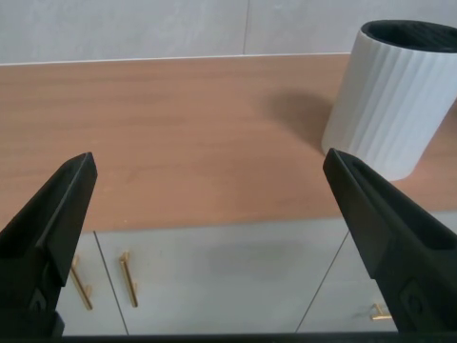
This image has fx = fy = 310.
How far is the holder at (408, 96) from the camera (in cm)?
40.5
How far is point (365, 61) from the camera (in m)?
0.421
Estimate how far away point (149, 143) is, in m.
0.557
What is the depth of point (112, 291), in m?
0.552
